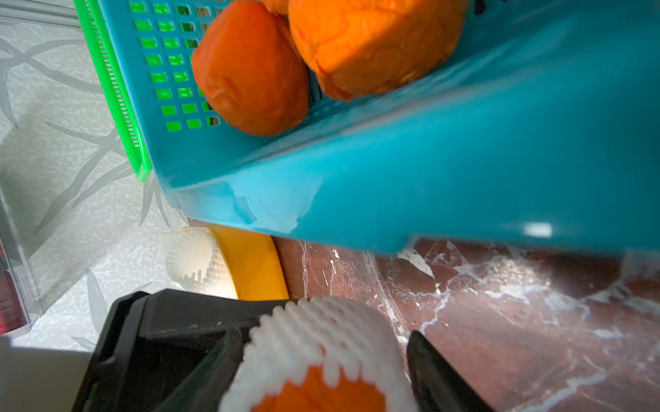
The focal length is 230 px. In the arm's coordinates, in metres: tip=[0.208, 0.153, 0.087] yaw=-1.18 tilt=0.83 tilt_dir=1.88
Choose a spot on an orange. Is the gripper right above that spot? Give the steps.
Orange: pixel (370, 45)
Spot straight below the gripper: (420, 257)
Offset right in the picture ≈ -0.007 m
Offset up in the picture ≈ 0.099 m
Picture right, in the arm's axes = (cos(yaw), sin(yaw)) = (cos(-1.18), sin(-1.18)) = (0.381, -0.925)
Picture up, in the arm's axes = (-sin(yaw), cos(yaw)) = (0.925, 0.381)
Move = offset right · picture right + offset up · picture up = -0.007 · (0.381, -0.925) + 0.099 · (0.925, 0.381) = (0.089, 0.044) m
Goal = tip + move = (0.208, 0.153) + (0.089, 0.044) = (0.297, 0.197) m
Distance to move = √(0.089² + 0.044²) = 0.099 m
Lined up (within 0.02 m)? 0.099 ≥ 0.02, so no
